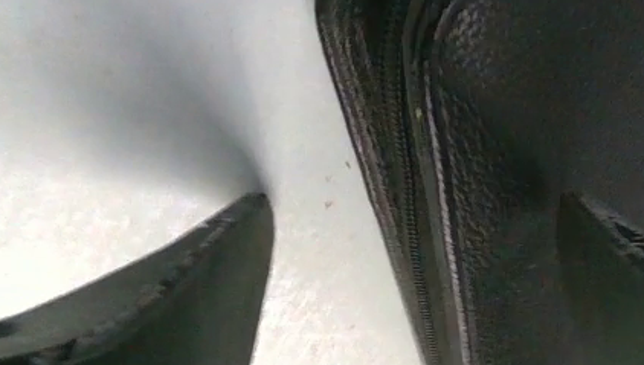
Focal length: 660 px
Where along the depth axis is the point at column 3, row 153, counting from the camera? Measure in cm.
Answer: 12.3 centimeters.
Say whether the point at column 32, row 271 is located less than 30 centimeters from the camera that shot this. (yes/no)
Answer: Yes.
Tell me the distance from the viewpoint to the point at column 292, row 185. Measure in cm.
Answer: 15.7 centimeters.
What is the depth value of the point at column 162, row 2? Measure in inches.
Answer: 4.6 inches.
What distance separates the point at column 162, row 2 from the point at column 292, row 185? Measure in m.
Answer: 0.055 meters.
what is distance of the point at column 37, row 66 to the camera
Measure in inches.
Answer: 4.6 inches.
